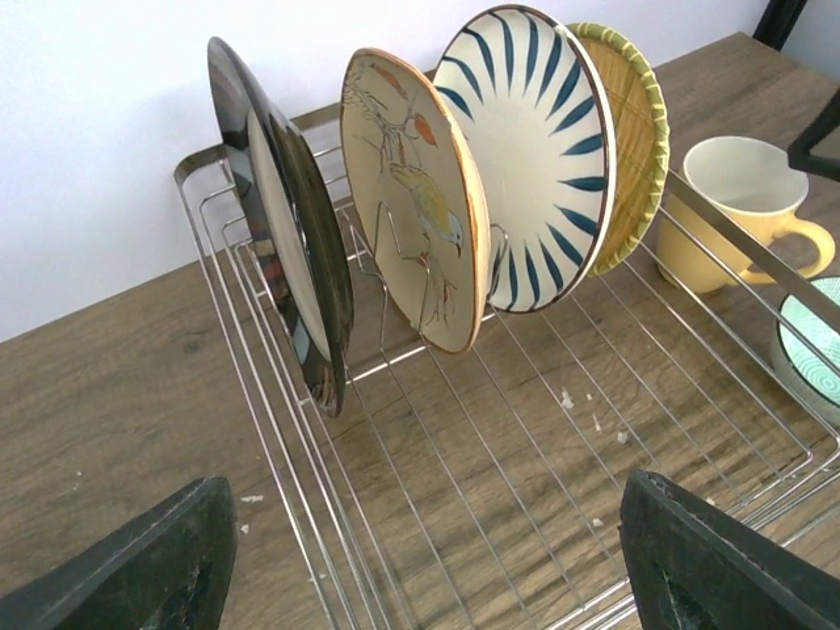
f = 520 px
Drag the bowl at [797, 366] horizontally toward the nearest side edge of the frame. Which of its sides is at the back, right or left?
left

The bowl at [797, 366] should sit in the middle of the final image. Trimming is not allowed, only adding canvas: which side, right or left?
right

